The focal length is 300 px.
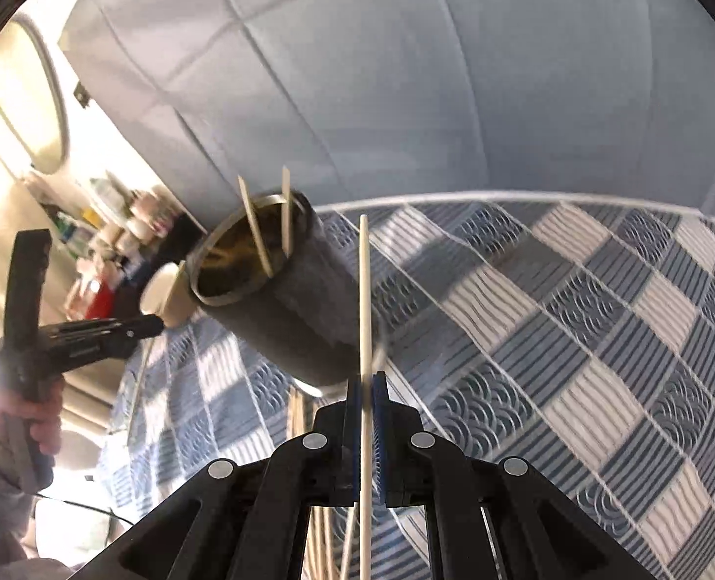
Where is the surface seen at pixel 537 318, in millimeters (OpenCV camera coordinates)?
(167, 24, 246)

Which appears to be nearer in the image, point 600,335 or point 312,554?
point 312,554

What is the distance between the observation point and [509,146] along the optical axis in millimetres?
280

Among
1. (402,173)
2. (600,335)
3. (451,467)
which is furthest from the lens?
(402,173)

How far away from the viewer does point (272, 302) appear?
0.174 meters

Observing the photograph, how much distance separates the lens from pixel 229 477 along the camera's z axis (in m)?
0.059

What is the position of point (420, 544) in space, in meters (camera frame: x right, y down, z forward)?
(0.049, 0.197, 0.170)

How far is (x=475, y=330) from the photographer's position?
26.4 centimetres

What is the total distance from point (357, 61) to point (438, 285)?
0.834ft

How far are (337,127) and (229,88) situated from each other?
15.5cm

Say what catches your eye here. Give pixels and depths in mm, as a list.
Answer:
- holder [282, 300]: 177 mm

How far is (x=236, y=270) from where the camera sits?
0.775ft

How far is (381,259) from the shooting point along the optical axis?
36.1cm

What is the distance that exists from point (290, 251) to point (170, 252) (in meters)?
0.525

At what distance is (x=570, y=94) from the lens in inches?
7.70

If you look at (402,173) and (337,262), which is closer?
(337,262)

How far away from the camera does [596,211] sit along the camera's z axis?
0.275 meters

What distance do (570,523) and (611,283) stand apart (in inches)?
11.43
